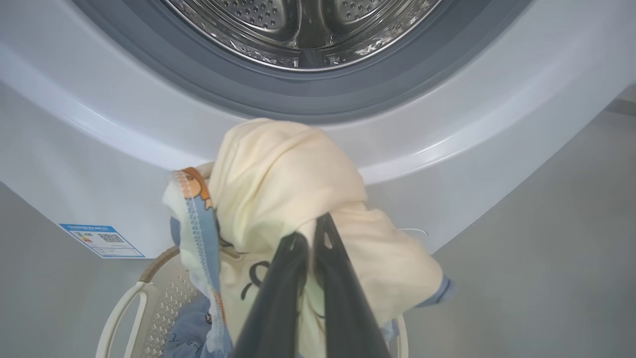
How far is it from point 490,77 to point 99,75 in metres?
0.308

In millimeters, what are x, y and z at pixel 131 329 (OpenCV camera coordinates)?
(-194, 167, 248)

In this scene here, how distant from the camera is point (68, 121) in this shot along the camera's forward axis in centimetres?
18.2

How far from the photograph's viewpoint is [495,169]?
27.5cm

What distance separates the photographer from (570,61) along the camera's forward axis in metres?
0.184

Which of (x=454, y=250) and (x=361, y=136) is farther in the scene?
(x=454, y=250)

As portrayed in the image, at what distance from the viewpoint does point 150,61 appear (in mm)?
173

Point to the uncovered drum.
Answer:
[302, 19]

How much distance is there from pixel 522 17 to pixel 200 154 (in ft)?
0.948

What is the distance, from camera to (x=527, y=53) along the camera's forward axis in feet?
0.615

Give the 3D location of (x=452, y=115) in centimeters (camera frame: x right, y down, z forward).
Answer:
(12.9, -5.4, 23.0)

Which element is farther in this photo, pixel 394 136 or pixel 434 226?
pixel 434 226

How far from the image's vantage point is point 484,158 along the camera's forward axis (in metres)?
0.258

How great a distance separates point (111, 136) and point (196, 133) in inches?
2.63

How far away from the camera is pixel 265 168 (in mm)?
102

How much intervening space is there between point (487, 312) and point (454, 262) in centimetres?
9.7

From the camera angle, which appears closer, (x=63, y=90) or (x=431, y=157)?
(x=63, y=90)

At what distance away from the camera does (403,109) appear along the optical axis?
223 millimetres
